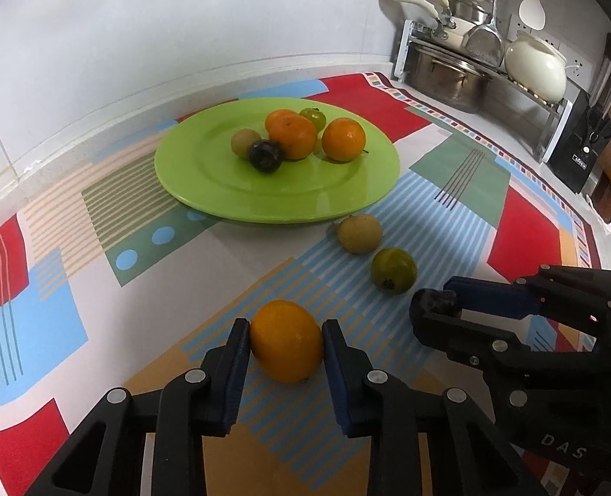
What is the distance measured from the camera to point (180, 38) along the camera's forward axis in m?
0.203

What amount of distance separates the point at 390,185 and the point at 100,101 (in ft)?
0.956

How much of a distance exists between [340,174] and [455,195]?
0.123m

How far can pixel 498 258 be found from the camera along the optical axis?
0.617ft

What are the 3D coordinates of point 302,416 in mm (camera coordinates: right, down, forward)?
(0, 79, 108)

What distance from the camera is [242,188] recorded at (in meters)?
0.196

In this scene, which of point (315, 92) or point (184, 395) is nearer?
point (184, 395)

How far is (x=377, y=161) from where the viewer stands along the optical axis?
0.738 ft

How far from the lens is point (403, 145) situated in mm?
288

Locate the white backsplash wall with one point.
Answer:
(136, 36)

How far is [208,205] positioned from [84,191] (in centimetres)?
14.9

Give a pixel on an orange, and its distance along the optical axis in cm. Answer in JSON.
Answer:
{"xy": [286, 341], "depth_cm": 10.3}

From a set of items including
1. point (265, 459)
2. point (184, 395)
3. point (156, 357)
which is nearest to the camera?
point (184, 395)

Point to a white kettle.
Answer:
(536, 65)

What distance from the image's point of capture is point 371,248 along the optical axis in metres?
0.163

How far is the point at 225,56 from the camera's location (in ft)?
0.856

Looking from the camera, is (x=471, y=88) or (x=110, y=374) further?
(x=471, y=88)

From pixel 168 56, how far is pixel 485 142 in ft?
1.601

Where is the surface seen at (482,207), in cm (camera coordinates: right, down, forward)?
(18.4, -4.3, 23.2)

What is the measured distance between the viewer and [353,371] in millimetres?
84
